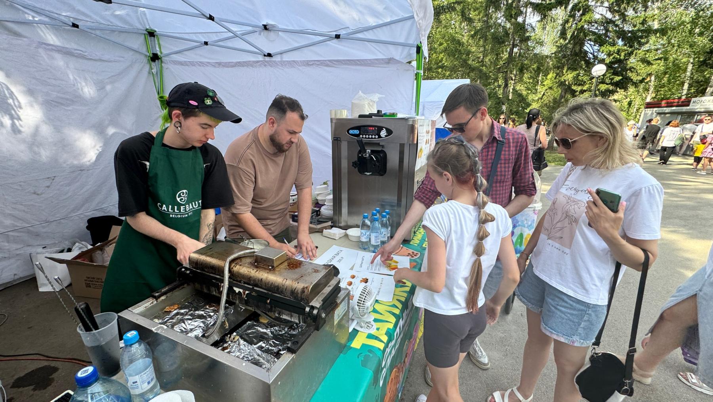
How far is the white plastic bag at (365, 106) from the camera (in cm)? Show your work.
Edge pixels: (354, 96), (383, 96)
Real size ≈ 24.8 cm
Size in pixels = 383 - 354 = 29 px
Focal length ≈ 290 px
Depth = focal length * real size / size in pixels = 290 * 24.8 / 29 = 248.0 cm
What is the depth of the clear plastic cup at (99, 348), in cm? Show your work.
Edge pixels: (99, 313), (106, 376)
Real size ≈ 23.4 cm
Size in pixels = sqrt((106 - 99)^2 + (376 - 313)^2) = 63 px
Depth = focal length * real size / size in pixels = 290 * 23.4 / 63 = 107.7 cm
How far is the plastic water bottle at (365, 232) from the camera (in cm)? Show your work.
Edge pixels: (365, 213), (364, 250)
Real size ≈ 26.8 cm
Size in pixels = sqrt((365 - 364)^2 + (250 - 213)^2) = 37 px
Depth = focal length * real size / size in pixels = 290 * 26.8 / 37 = 210.1 cm
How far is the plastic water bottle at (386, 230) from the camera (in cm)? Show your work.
Edge pixels: (384, 212), (385, 244)
Real size ≈ 23.1 cm
Size in pixels = sqrt((385 - 384)^2 + (244 - 212)^2) = 32 px
Depth = focal length * real size / size in pixels = 290 * 23.1 / 32 = 209.3 cm
